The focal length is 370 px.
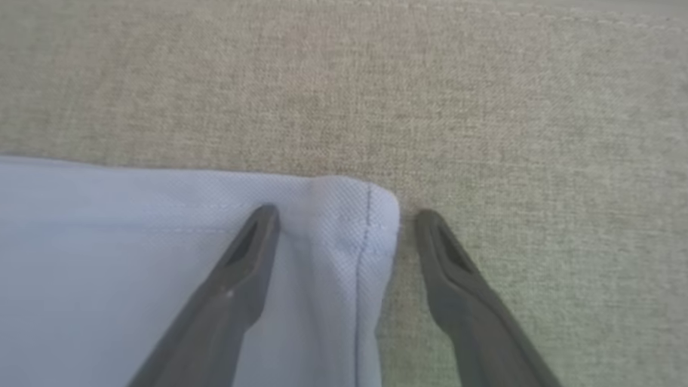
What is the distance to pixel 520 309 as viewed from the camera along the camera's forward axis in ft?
0.380

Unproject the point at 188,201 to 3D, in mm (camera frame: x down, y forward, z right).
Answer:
(2, 108, -45)

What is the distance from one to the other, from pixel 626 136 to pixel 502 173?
4.5 cm

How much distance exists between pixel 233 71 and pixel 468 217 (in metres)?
0.093

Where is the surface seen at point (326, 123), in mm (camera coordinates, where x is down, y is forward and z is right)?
(-24, 126, -6)

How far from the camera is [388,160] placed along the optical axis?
124 mm

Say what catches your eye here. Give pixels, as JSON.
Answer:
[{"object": "garment", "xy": [349, 222]}]

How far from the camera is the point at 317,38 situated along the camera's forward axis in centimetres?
12.8

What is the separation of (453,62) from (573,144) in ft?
0.160

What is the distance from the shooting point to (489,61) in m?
0.129

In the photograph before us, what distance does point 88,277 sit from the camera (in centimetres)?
10.1

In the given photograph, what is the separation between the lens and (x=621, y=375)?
11.6 cm

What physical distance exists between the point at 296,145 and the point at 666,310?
12.9 cm

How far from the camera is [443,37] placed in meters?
0.129

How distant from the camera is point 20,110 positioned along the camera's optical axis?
0.409 feet
